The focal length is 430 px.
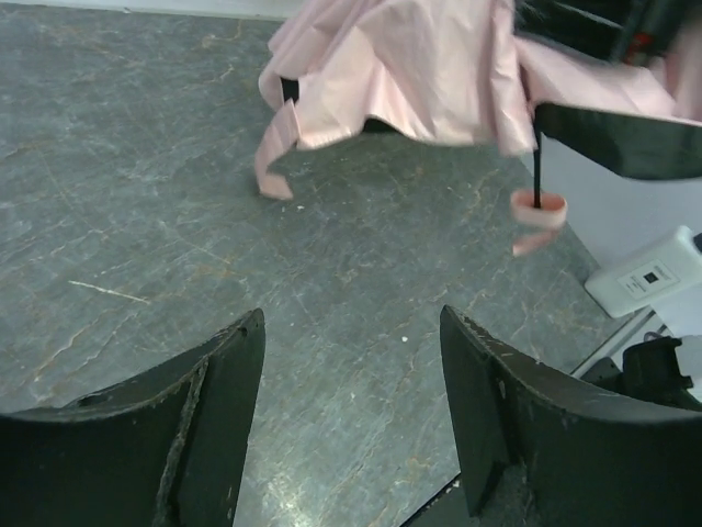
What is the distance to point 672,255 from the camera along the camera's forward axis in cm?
59.4

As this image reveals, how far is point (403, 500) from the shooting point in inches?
16.24

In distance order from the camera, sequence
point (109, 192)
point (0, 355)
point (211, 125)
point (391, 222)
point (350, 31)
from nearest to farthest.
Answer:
1. point (350, 31)
2. point (0, 355)
3. point (109, 192)
4. point (211, 125)
5. point (391, 222)

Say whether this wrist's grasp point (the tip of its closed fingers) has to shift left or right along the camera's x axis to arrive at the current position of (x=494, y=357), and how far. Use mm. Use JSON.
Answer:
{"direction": "right", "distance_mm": 33}

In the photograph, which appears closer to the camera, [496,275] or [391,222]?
[391,222]

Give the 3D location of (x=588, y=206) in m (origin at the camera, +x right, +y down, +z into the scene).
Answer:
(0.421, -0.105, 0.779)

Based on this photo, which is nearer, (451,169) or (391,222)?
(391,222)

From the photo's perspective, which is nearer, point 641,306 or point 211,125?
point 211,125

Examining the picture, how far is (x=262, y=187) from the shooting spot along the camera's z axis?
46.0cm

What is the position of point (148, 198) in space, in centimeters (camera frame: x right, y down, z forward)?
(-22.0, -7.0, 45.1)

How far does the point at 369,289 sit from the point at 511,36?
12.36 inches

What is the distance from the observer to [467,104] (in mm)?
313

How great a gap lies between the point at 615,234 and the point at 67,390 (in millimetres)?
823

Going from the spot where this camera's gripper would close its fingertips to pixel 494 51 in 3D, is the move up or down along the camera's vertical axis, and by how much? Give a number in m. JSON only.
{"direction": "up", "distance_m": 0.159}

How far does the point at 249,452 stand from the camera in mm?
375

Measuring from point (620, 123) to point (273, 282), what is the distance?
1.125ft

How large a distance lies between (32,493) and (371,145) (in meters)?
0.639

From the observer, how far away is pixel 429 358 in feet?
1.662

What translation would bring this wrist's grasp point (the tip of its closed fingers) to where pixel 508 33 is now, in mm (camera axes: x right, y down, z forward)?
(97, -166, 120)

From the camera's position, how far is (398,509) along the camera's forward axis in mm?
406

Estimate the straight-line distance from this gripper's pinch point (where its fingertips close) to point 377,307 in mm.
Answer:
363

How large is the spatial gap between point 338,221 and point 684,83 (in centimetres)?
37.4

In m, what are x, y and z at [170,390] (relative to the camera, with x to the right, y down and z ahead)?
(-0.036, 0.024, 0.082)

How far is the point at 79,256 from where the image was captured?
39.3cm

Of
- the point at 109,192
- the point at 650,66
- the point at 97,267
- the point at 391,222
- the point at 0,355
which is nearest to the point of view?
the point at 650,66

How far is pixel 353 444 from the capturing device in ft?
1.374

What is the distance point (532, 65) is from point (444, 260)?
1.144 ft
